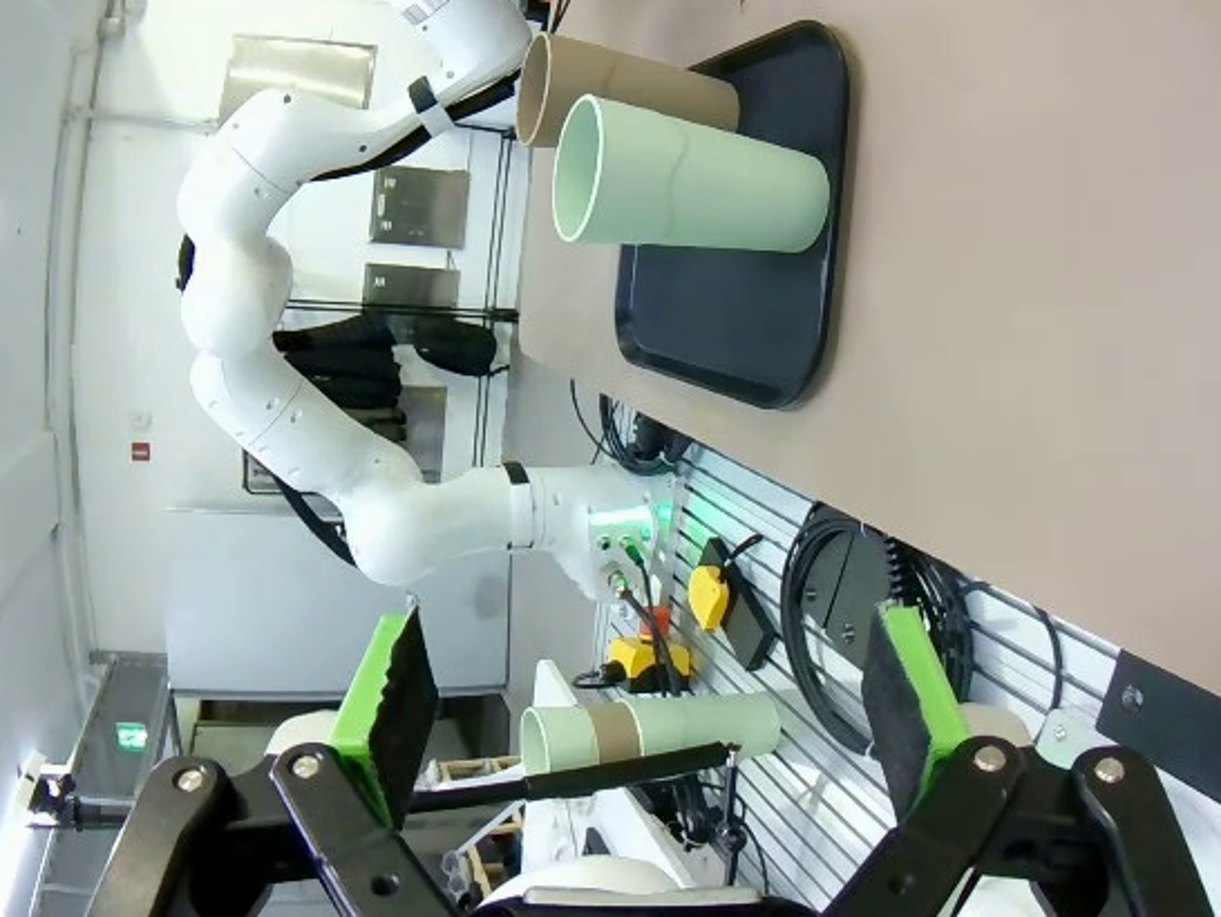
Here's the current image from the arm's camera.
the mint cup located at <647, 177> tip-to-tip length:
173 mm
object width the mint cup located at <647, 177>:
72 mm
